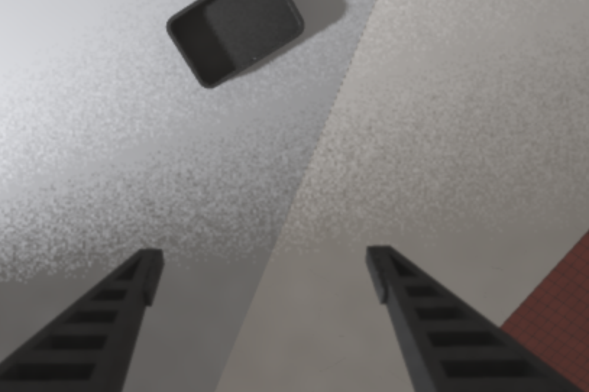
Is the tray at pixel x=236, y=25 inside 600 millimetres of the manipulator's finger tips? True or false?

true

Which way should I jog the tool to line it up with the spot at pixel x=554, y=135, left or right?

right

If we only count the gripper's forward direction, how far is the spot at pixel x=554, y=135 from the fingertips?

267 millimetres

